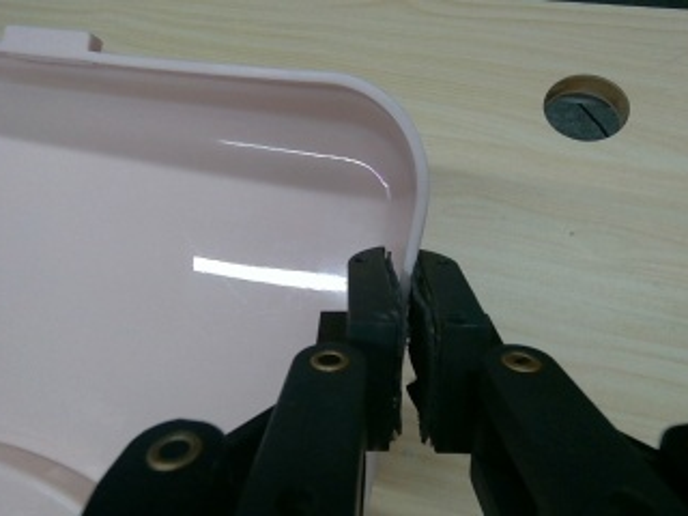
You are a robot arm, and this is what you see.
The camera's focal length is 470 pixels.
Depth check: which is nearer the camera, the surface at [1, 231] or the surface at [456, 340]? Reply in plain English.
The surface at [456, 340], I think.
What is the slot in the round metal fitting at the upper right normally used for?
A slot like that normally lets a flat screwdriver turn the fitting to tighten or loosen it.
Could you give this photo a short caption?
A black robotic gripper pinches the rim of a pale pink plastic container on a light wood-grain surface.
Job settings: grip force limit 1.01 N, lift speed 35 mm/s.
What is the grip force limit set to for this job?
The grip force limit is set to 1.01 N.
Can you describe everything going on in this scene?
Two black gripper fingers are closed around the edge of a shiny, pale pink plastic piece with a rounded corner. It rests on a light wood-grain surface, which has a round recess holding a slotted metal fitting at the upper right. Bright streaks of light reflect off the glossy plastic.
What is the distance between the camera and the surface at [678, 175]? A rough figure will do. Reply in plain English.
0.26 m or so.
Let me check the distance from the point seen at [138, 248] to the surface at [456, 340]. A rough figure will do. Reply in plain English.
About 0.16 m.
